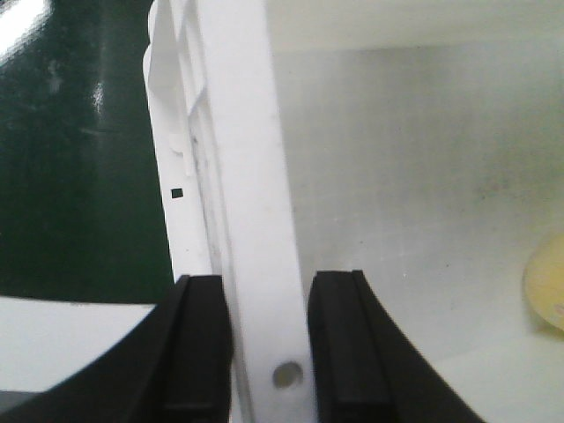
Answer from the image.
**Question:** how far pixel (201, 72) from pixel (272, 100)
(A) 0.6 centimeters
(B) 1.1 centimeters
(C) 2.2 centimeters
(D) 4.2 centimeters
**Answer:** (C)

**Question:** How much distance separates the camera from pixel (177, 186)?
(A) 3.5 centimeters
(B) 34.4 centimeters
(C) 7.5 centimeters
(D) 16.1 centimeters
**Answer:** (B)

**Question:** Compute the depth of pixel (201, 72) in camera coordinates.
(A) 24.7 centimeters
(B) 11.4 centimeters
(C) 5.2 centimeters
**Answer:** (B)

**Question:** quick q: pixel (360, 318) under 22 centimeters from the cam?
(A) Yes
(B) No
**Answer:** (A)

**Question:** Pixel (272, 100) is how far from the camera?
(A) 97.3 centimeters
(B) 46.7 centimeters
(C) 22.4 centimeters
(D) 10.7 centimeters
**Answer:** (D)

**Question:** what depth is pixel (359, 317) at
(A) 5.9 centimeters
(B) 20.5 centimeters
(C) 9.0 centimeters
(D) 13.6 centimeters
**Answer:** (C)

